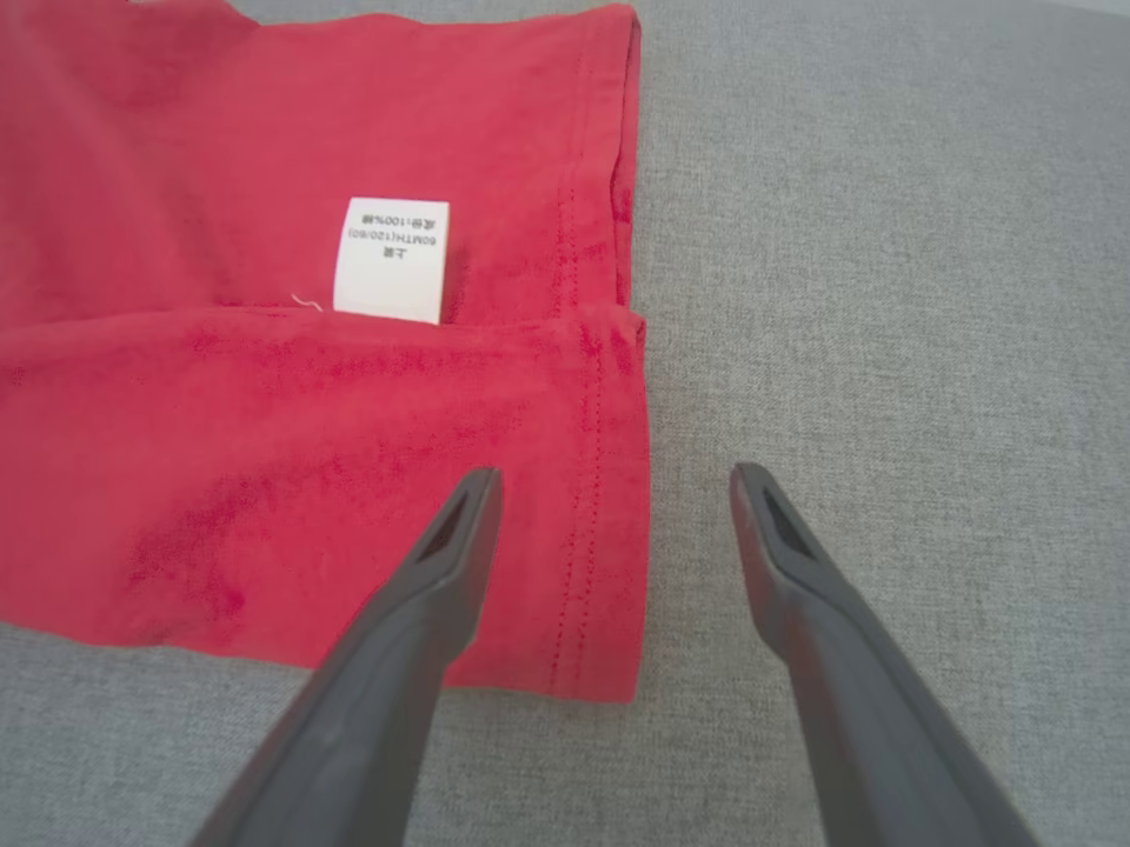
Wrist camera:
Taking the white care label at (x=391, y=254) as the fixed target, in which direction, right or left, must the garment at (x=181, y=448) travel within the frame? right
Compared with 13 mm, is the white care label at (x=391, y=254) wider? Write 1 for yes and 0 for no. 1
Which way does the garment at (x=181, y=448) have to go in the picture to reach the white care label at (x=391, y=254)? Up or down? up
